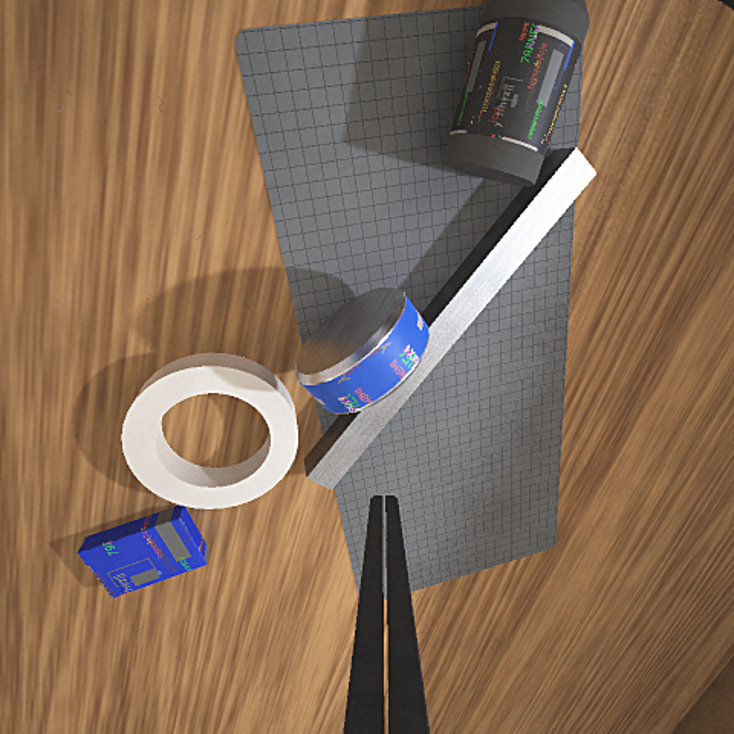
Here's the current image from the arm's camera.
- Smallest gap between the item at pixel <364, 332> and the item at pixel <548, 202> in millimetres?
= 12
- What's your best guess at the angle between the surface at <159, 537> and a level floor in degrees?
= 0
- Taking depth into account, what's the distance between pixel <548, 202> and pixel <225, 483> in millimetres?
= 298
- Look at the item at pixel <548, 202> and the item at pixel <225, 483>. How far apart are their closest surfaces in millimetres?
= 15
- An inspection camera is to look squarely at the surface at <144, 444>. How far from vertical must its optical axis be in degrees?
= 0
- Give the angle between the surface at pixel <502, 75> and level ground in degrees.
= 42
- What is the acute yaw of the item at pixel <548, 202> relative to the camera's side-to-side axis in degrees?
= 51
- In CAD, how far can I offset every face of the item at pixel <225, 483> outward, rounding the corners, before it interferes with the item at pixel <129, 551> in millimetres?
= 18
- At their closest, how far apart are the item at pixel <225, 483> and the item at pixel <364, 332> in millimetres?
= 24
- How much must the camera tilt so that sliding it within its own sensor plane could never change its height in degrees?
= 26
